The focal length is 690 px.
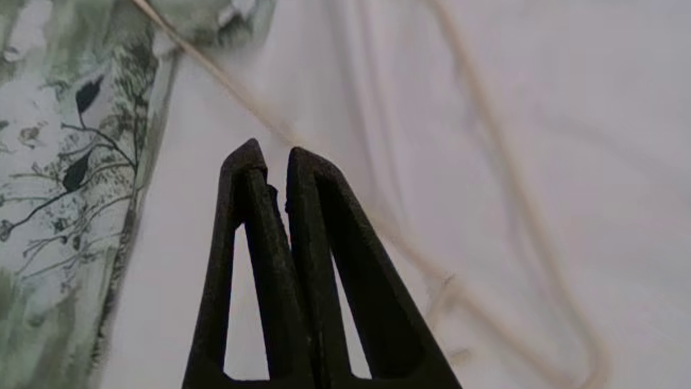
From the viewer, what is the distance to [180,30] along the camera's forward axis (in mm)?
359

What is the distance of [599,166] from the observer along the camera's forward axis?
329 mm

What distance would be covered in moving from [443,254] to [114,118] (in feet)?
0.585

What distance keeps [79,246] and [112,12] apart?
13.4 centimetres

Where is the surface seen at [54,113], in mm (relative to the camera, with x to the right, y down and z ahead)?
(-159, -45, 359)

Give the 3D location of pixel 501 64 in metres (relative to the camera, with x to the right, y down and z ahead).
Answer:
(0.072, -0.062, 0.345)

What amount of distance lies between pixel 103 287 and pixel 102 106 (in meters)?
0.099

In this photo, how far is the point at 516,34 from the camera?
1.143ft

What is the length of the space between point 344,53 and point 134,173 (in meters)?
0.122

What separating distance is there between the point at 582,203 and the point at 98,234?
223 mm

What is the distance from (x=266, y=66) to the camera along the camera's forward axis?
35.6 centimetres

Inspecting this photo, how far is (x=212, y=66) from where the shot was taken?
0.357m

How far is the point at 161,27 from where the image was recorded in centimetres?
36.3

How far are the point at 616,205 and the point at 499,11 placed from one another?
0.352 ft

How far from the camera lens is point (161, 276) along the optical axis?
329 millimetres

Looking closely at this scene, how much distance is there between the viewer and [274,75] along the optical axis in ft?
1.162

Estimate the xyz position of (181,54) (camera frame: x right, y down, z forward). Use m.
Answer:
(-0.089, -0.075, 0.364)

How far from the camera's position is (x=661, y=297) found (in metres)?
0.319
